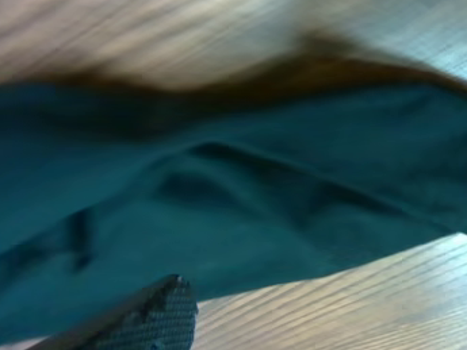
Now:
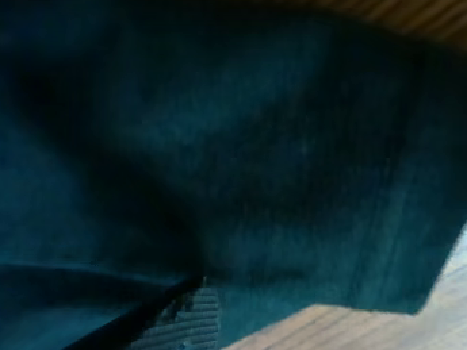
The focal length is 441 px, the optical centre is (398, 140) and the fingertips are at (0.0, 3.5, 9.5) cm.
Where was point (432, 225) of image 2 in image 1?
out of view
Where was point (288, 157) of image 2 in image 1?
out of view
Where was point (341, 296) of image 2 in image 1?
out of view
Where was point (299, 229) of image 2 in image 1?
[463, 182]
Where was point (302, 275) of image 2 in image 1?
[455, 209]
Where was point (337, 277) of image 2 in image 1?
out of view
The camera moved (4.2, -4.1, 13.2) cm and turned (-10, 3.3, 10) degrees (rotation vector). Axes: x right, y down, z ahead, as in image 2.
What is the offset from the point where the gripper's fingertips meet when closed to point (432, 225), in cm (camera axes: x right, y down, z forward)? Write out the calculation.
Same point in image 1: out of view, so can't triangulate
Depth ~ 9.7 cm
Right of the camera = (x - centre x) * depth / focal length = (432 - 398) * 9.7 / 441 = 0.7 cm
Down from the camera = (y - centre y) * depth / focal length = (225 - 140) * 9.7 / 441 = 1.9 cm
From the fingertips = (right, down, depth) - fingertips = (0.7, 1.9, 9.7) - (0.0, 3.5, 9.5) = (0.7, -1.6, 0.2) cm
Is that point where the fingertips would close? maybe
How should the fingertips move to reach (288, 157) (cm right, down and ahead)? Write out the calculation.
Same point in image 1: out of view, so can't triangulate
Depth ~ 8.8 cm
Right of the camera = (x - centre x) * depth / focal length = (288 - 398) * 8.8 / 441 = -2.2 cm
Down from the camera = (y - centre y) * depth / focal length = (157 - 140) * 8.8 / 441 = 0.3 cm
From the fingertips = (right, down, depth) - fingertips = (-2.2, 0.3, 8.8) - (0.0, 3.5, 9.5) = (-2.2, -3.2, -0.7) cm
Is that point where the fingertips would close? no
